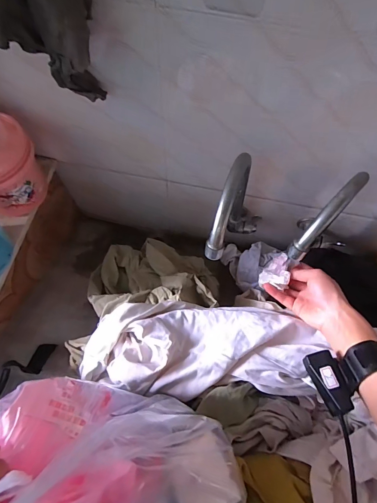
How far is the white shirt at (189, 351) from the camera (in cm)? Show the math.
Endpoints: (94, 332), (330, 348)
True size: about 35.0 cm
Size in the image = sqrt((330 - 94)^2 + (348 - 332)^2) = 237 px
Focal length: about 310 px
Depth = focal length * true size / size in the image = 310 * 35.0 / 237 = 45.8 cm
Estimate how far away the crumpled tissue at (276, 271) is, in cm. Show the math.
Endpoints: (282, 252), (282, 290)
True size: about 6.0 cm
Size in the image = 290 - 252 = 38 px
Depth = focal length * true size / size in the image = 310 * 6.0 / 38 = 48.9 cm
